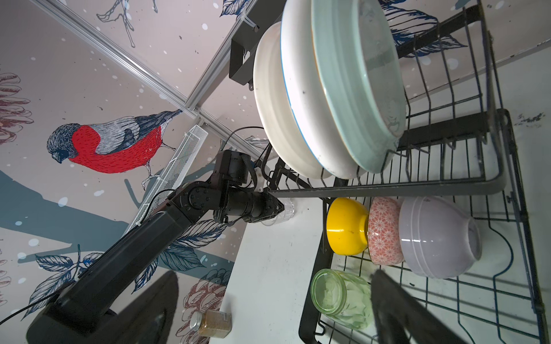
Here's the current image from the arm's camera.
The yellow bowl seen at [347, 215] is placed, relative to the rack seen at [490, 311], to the left in this shot.
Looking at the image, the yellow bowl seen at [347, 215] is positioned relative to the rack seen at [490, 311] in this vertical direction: up.
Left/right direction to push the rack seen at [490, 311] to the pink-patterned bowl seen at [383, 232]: left.
